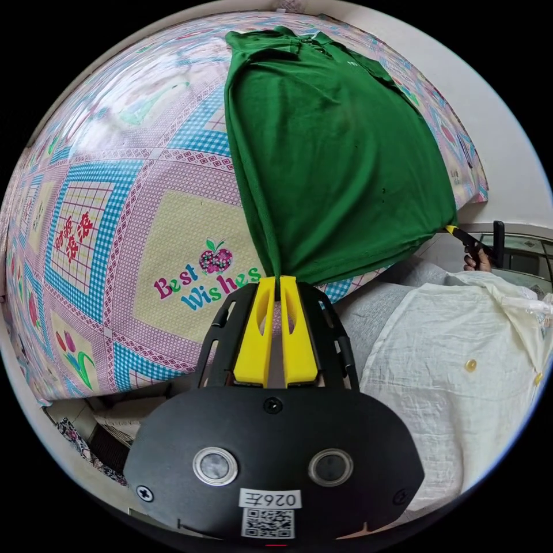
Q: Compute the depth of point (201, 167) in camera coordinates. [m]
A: 0.15 m.
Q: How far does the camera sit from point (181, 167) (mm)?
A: 148 mm.
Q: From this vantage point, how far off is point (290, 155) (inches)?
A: 6 in.
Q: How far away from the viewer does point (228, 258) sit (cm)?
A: 18 cm.
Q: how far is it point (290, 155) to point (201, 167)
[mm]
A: 110 mm.
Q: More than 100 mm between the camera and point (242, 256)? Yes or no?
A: Yes.
